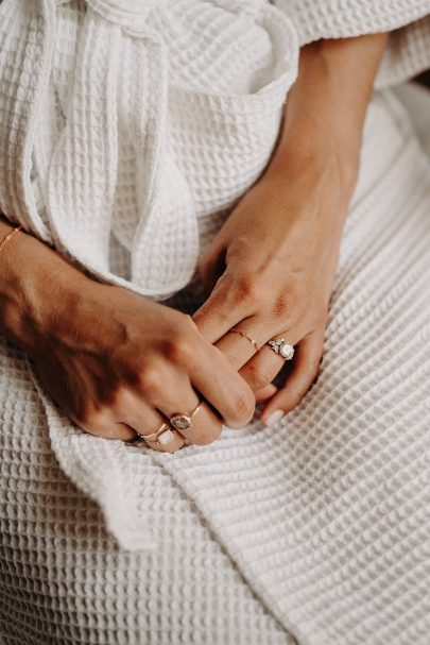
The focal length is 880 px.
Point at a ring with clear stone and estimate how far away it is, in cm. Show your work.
Location: (159, 435)
Endpoints: (138, 436), (175, 434)
Apparent span = √((175 − 138)² + (436 − 434)²) = 37 px
Actual span ≈ 2.0 cm
Depth = focal length × actual span / apparent span = 880 × 2.0 / 37 = 47.6 cm
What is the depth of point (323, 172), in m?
0.54
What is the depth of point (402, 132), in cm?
64.9
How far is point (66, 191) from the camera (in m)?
0.49
